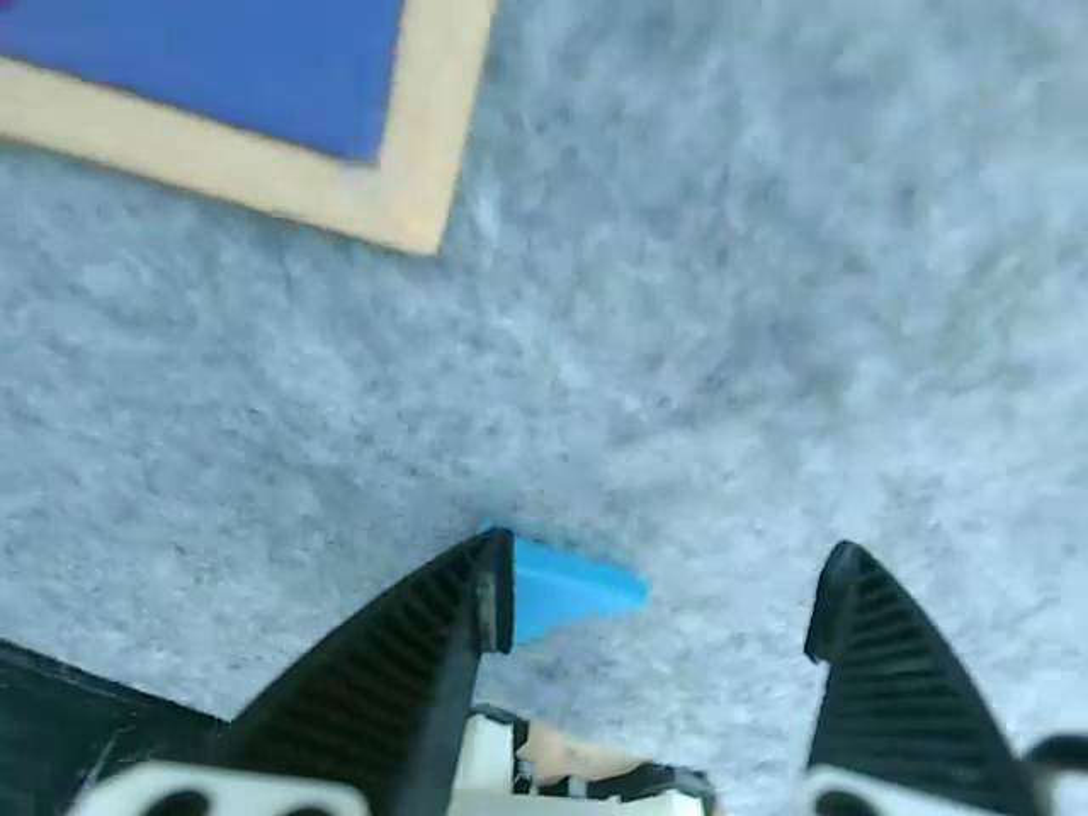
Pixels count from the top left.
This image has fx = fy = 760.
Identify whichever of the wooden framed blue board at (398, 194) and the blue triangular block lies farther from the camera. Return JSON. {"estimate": "blue triangular block"}
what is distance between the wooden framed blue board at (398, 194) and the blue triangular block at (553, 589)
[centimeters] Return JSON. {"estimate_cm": 7.4}
